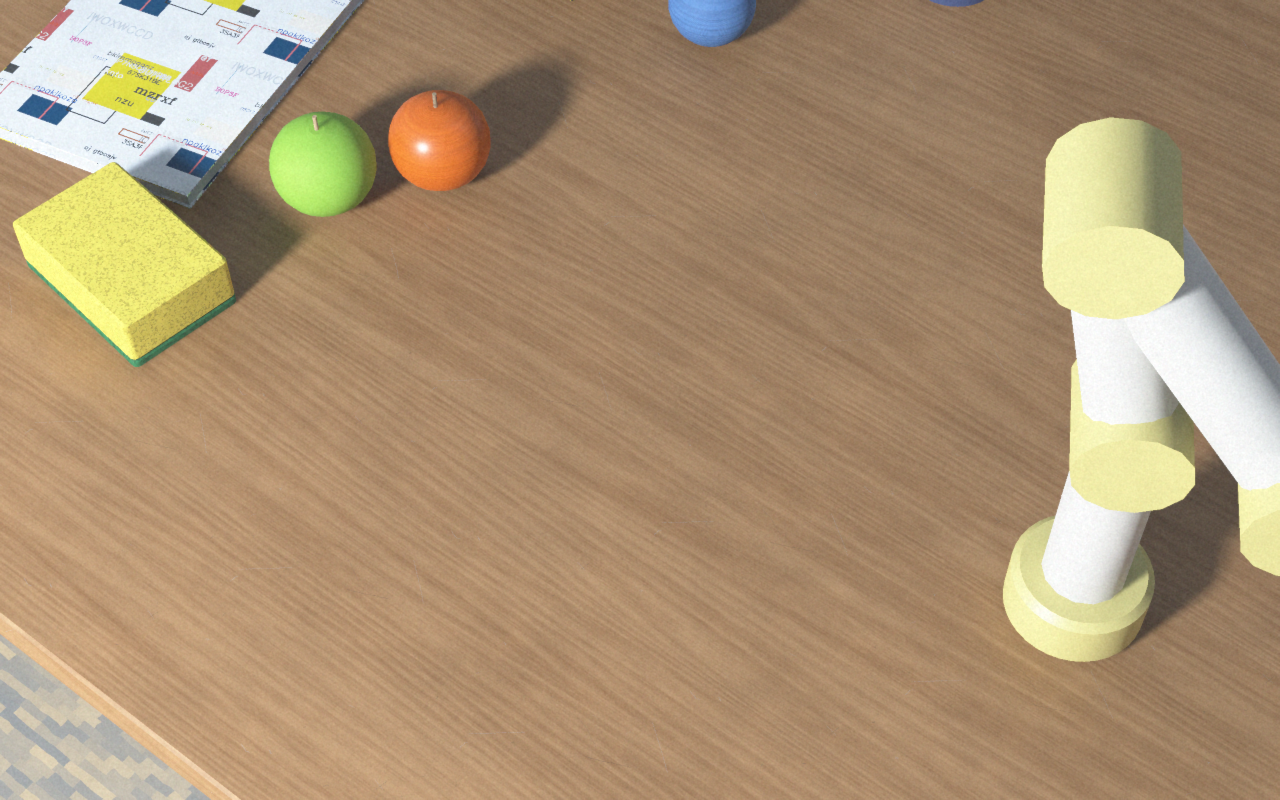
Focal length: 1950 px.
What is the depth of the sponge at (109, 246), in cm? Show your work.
Real size ≈ 11.8 cm
Edge pixels: (56, 195), (196, 328)
Size in pixels = sqrt((196 - 56)^2 + (328 - 195)^2) = 193 px
Distance = focal length * real size / size in pixels = 1950 * 11.8 / 193 = 119.2 cm
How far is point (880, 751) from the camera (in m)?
0.967
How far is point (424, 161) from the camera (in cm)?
116.0
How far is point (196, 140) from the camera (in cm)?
120.9
